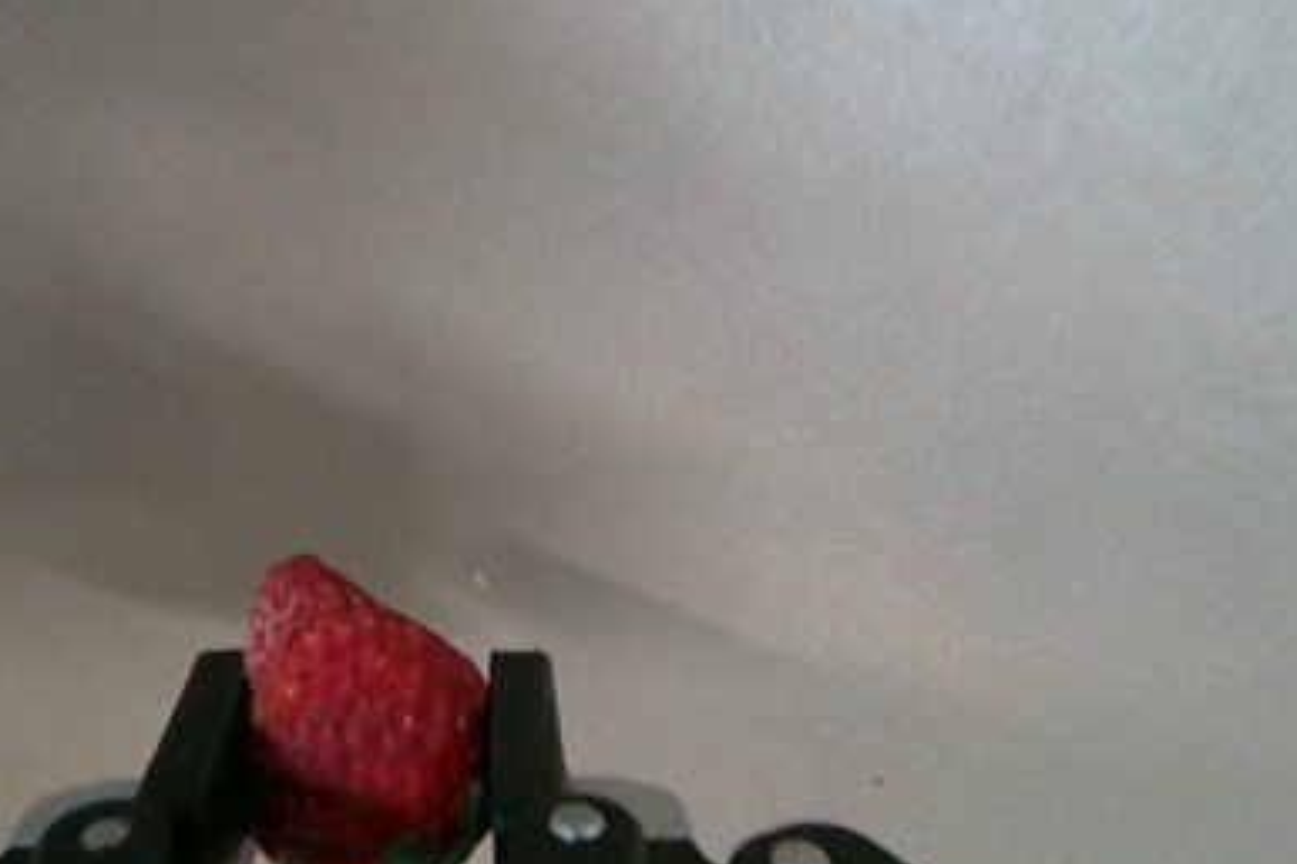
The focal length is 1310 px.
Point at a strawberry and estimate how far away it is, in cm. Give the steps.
Location: (367, 711)
Edges: (253, 734), (482, 734)
Span in the image = 482 − 253 = 229 px
Real span ≈ 2.4 cm
Distance from the camera = focal length × real span / span in the image = 1310 × 2.4 / 229 = 13.7 cm
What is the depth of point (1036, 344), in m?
0.173
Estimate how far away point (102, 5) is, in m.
0.168
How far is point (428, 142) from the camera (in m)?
0.171
